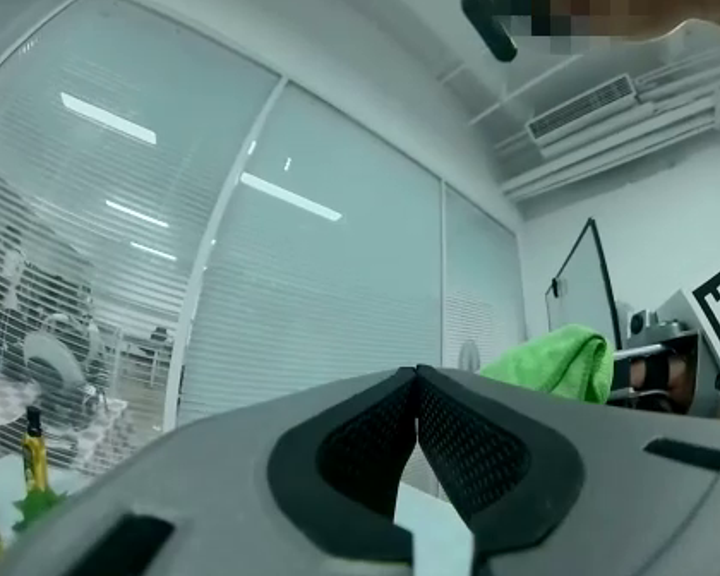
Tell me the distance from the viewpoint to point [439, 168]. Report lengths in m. 1.48 metres
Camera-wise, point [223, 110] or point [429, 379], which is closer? Point [429, 379]
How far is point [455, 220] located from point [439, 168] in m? 0.36 metres
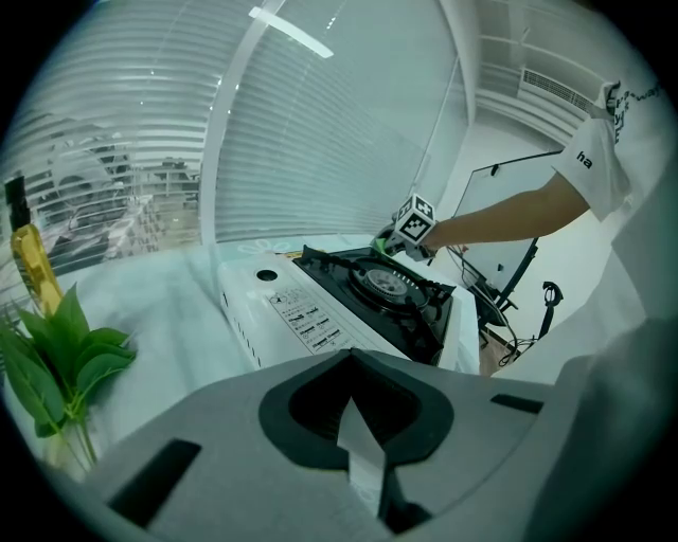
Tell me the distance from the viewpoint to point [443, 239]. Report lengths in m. 0.31 metres
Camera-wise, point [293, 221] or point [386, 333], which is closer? Point [386, 333]
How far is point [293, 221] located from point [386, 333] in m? 0.48 metres
